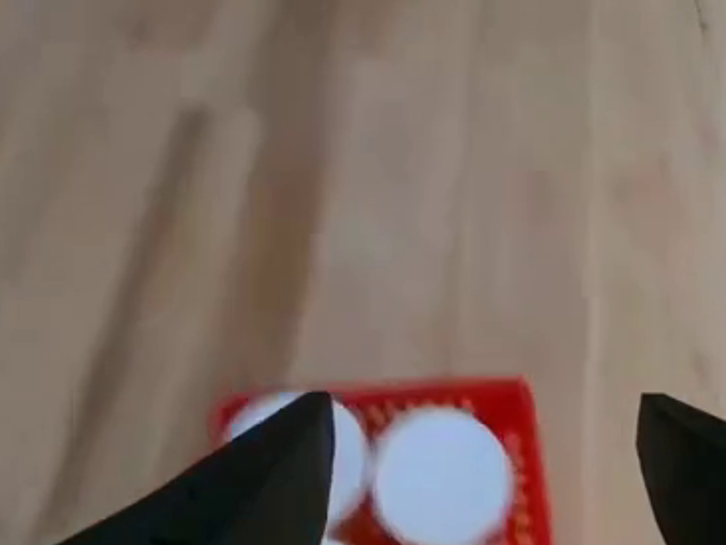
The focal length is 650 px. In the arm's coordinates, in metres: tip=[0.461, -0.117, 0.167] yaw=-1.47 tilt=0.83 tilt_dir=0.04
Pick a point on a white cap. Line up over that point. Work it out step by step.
White cap: pixel (443, 470)
Spot straight below the gripper: (446, 516)
Error right in the picture: about -0.001 m
Error up in the picture: about 0.014 m
Picture right, in the arm's axes = (cos(yaw), sin(yaw)) = (cos(-1.47), sin(-1.47)) = (0.101, -0.995)
Picture up, in the arm's axes = (-sin(yaw), cos(yaw)) = (0.995, 0.101)
Move = error right * picture right + error up * picture up = -0.001 * (0.101, -0.995) + 0.014 * (0.995, 0.101) = (0.014, 0.002) m
New position = tip + move = (0.461, -0.117) + (0.014, 0.002) = (0.475, -0.115) m
Distance to move = sqrt(0.014^2 + 0.002^2) = 0.014 m
Lined up before moving (within 0.02 m)? 0.014 < 0.02, so yes
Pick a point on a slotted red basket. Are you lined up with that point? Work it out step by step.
Slotted red basket: pixel (494, 401)
Spot straight below the gripper: (446, 516)
Error right in the picture: about 0.018 m
Error up in the picture: about 0.041 m
Picture right, in the arm's axes = (cos(yaw), sin(yaw)) = (cos(-1.47), sin(-1.47)) = (0.101, -0.995)
Picture up, in the arm's axes = (-sin(yaw), cos(yaw)) = (0.995, 0.101)
Move = error right * picture right + error up * picture up = 0.018 * (0.101, -0.995) + 0.041 * (0.995, 0.101) = (0.043, -0.014) m
New position = tip + move = (0.461, -0.117) + (0.043, -0.014) = (0.504, -0.131) m
Distance to move = sqrt(0.043^2 + (-0.014)^2) = 0.045 m
Lined up (within 0.02 m)? 0.045 >= 0.02, so no
